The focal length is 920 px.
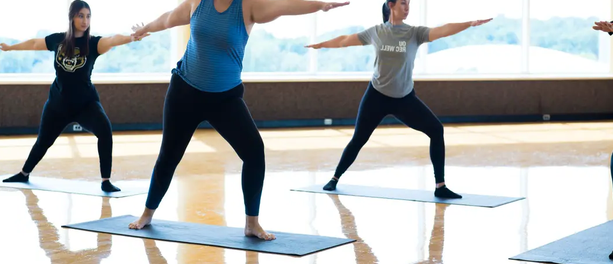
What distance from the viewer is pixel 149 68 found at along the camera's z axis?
12.3 meters

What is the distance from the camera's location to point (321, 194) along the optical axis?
6.37m

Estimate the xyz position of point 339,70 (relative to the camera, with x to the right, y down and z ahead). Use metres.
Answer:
(0.48, -0.90, 13.30)

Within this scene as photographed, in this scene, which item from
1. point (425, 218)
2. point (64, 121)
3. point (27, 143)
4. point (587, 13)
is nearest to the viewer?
point (425, 218)

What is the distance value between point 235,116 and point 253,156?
22 cm

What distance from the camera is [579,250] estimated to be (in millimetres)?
4432

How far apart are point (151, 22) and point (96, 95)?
1.77m

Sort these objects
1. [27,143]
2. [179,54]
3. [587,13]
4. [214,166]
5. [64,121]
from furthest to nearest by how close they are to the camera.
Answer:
[587,13] → [179,54] → [27,143] → [214,166] → [64,121]

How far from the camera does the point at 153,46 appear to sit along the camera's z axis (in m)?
12.4

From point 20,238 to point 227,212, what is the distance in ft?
4.37

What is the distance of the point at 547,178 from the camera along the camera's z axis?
7192mm

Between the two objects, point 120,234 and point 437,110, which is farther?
point 437,110

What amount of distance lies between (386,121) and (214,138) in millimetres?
2901

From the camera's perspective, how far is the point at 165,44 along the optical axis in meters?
12.4

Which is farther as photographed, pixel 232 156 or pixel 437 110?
pixel 437 110

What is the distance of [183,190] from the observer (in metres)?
6.51

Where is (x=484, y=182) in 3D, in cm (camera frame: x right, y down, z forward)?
(136, 39, 705)

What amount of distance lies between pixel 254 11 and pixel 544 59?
1064 centimetres

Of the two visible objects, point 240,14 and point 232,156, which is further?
point 232,156

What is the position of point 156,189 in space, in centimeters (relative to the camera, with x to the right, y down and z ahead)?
(-78, 30, 480)

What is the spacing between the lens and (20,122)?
431 inches

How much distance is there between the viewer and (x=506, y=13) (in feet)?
45.9

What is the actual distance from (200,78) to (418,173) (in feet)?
11.4
